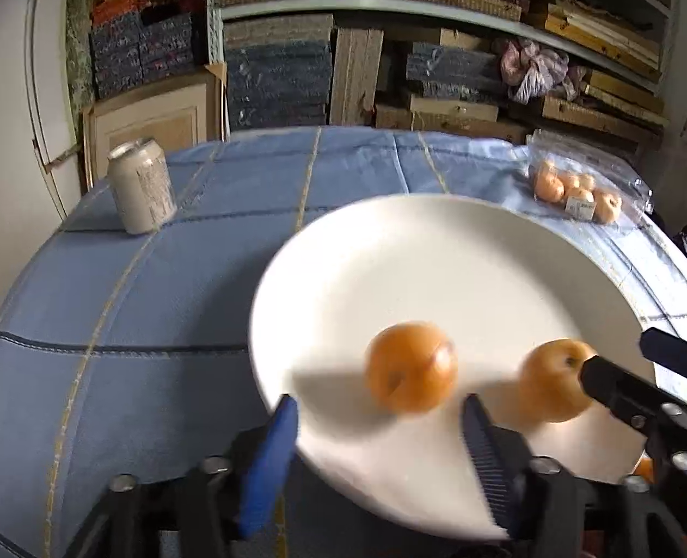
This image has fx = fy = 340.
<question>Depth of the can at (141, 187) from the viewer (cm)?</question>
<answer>27.4 cm.</answer>
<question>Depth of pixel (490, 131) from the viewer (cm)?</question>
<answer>114.1 cm.</answer>
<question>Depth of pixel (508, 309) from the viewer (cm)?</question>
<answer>21.6 cm.</answer>
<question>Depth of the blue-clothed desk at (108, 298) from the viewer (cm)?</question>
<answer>23.4 cm.</answer>
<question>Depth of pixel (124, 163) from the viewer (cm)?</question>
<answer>25.6 cm.</answer>
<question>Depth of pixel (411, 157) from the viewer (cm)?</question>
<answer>42.7 cm.</answer>
